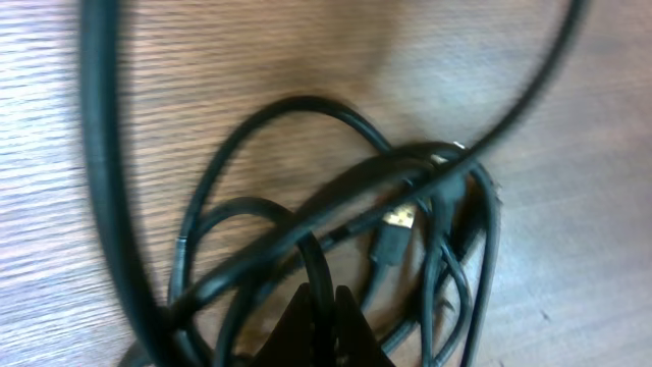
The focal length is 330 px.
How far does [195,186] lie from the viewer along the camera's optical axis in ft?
0.399

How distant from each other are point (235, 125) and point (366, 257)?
0.081m

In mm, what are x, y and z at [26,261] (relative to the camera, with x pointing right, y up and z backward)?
(-104, -27, -114)

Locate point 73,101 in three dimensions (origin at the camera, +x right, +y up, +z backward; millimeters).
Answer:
(-80, 26, -104)

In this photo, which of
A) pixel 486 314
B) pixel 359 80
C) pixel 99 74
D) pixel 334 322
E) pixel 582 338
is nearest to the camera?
pixel 334 322

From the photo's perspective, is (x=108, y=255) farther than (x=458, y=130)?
No

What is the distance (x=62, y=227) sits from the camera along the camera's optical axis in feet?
0.373

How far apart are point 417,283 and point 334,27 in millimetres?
123

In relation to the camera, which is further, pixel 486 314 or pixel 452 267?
pixel 486 314

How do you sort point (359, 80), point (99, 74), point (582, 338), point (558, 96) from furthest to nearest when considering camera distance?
point (582, 338) → point (558, 96) → point (359, 80) → point (99, 74)

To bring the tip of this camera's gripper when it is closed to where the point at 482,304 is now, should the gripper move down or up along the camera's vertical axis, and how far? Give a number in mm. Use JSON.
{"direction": "down", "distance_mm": 33}

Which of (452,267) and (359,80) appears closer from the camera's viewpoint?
(359,80)

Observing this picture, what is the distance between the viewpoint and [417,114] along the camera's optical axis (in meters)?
0.137

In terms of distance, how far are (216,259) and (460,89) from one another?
123mm

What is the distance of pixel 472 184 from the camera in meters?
0.153

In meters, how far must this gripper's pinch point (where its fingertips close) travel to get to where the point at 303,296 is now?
0.014

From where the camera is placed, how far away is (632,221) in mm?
198

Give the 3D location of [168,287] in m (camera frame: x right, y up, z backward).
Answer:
(-0.062, -0.041, -0.129)

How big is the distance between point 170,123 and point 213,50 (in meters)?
0.029

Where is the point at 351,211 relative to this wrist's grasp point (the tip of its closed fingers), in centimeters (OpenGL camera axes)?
(1.2, 2.2, -4.6)

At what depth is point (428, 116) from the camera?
0.457 ft

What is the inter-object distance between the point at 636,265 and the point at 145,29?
0.980 feet

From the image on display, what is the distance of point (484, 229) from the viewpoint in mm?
163

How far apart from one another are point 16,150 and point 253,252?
82 millimetres

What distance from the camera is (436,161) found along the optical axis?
14.3cm

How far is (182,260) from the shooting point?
12.5 cm

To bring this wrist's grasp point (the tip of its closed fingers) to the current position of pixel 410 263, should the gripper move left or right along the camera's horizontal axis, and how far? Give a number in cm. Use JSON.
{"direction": "right", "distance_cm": 4.1}
